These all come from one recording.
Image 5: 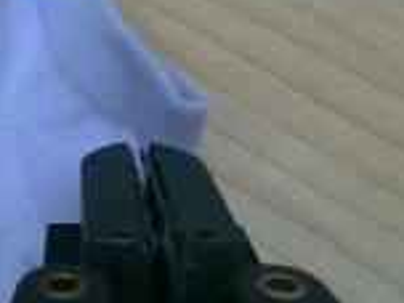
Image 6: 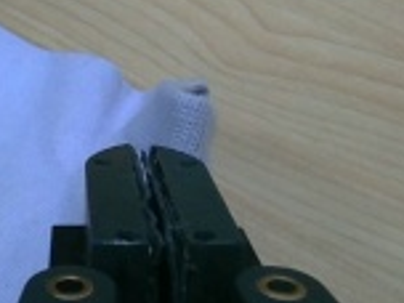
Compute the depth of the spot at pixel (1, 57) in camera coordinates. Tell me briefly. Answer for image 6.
The depth is 6.8 inches.
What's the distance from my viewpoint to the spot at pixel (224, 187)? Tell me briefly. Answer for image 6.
Maybe 7.6 inches.
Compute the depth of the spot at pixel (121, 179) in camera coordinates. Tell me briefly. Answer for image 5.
Maybe 3.6 inches.
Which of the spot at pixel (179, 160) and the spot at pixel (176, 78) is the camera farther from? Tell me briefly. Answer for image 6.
Farther: the spot at pixel (176, 78)
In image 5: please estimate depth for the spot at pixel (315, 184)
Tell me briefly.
I'd estimate 4.8 inches.
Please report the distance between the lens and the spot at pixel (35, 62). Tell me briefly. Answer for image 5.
Estimated at 4.9 inches.
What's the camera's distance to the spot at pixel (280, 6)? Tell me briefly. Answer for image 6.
That's 9.7 inches.
